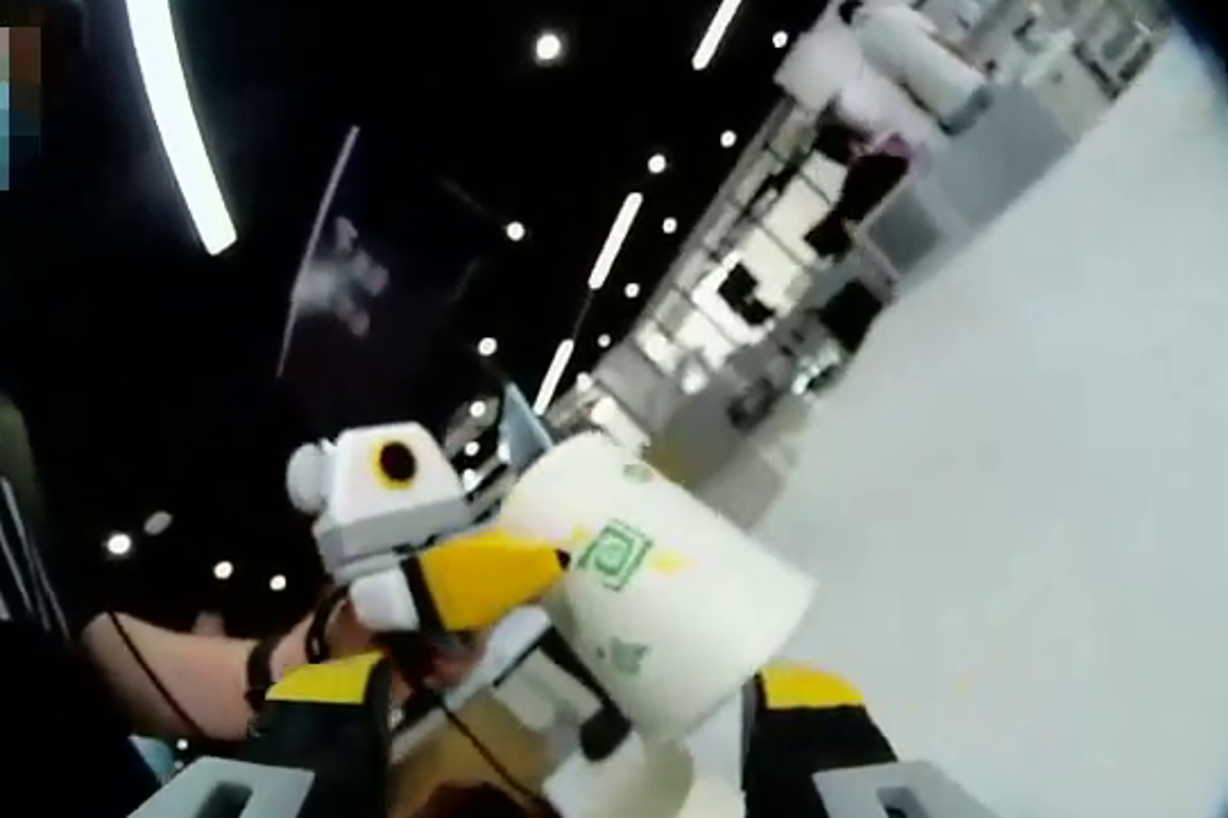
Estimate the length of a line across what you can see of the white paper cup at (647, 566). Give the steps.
Actual span ≈ 5.4 cm
Edges: (570, 638), (708, 511)
Apparent span = √((708 − 570)² + (638 − 511)²) = 188 px
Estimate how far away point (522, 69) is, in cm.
220.1
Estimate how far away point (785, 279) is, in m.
4.823
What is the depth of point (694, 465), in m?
5.281
